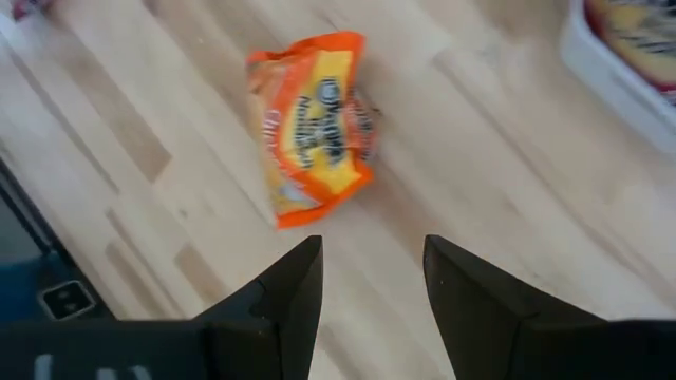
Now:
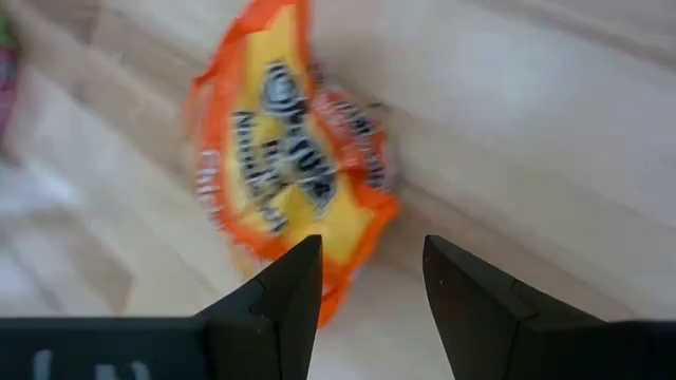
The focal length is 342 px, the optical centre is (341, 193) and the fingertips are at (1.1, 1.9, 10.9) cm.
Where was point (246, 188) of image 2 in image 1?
[294, 139]
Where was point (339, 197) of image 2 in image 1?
[344, 161]
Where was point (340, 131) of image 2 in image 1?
[354, 126]
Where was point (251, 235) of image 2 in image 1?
[290, 166]
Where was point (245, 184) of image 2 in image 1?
[294, 137]
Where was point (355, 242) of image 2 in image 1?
[346, 186]
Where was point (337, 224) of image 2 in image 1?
[339, 174]
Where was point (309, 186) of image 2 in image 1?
[329, 149]
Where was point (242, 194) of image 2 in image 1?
[290, 142]
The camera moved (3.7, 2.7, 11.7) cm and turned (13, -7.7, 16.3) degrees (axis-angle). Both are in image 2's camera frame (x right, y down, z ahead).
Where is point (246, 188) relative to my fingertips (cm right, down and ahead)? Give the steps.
In image 1: (294, 139)
Lens distortion: small
Without the rotation = (294, 139) rotated by (-13, 7.7, -16.3) degrees = (338, 225)
Parallax in x = 338 - 246 = 92 px
Pixels from centre = 338 - 341 = -3 px
Depth = (focal length * move right - pixels from centre * move ahead) / parallax = (342 * 3.7 - (-3) * 11.7) / 92 = (1265.4 - (-35.1)) / 92 = 1300.5 / 92 = 14.1 cm
Right of the camera = (x - centre x) * depth / focal length = (246 - 341) * 14.1 / 342 = -3.9 cm
Down from the camera = (y - centre y) * depth / focal length = (188 - 193) * 14.1 / 342 = -0.2 cm
From the fingertips = (right, down, depth) - fingertips = (-3.9, -0.2, 14.1) - (1.1, 1.9, 10.9) = (-5.0, -2.1, 3.2) cm
If I closed now, would that point be between the fingertips? no
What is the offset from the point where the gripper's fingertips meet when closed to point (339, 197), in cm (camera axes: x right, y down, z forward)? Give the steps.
In image 1: (344, 161)
Lens distortion: small
Without the rotation = (344, 161) rotated by (-13, 7.7, -16.3) degrees = (392, 232)
Parallax in x = 392 - 339 = 53 px
Pixels from centre = 392 - 341 = 51 px
Depth = (focal length * move right - pixels from centre * move ahead) / parallax = (342 * 3.7 - 51 * 11.7) / 53 = (1265.4 - 596.7) / 53 = 668.7 / 53 = 12.6 cm
Right of the camera = (x - centre x) * depth / focal length = (339 - 341) * 12.6 / 342 = -0.1 cm
Down from the camera = (y - centre y) * depth / focal length = (197 - 193) * 12.6 / 342 = 0.1 cm
From the fingertips = (right, down, depth) - fingertips = (-0.1, 0.1, 12.6) - (1.1, 1.9, 10.9) = (-1.2, -1.8, 1.7) cm
If I closed now, would that point be between the fingertips? no
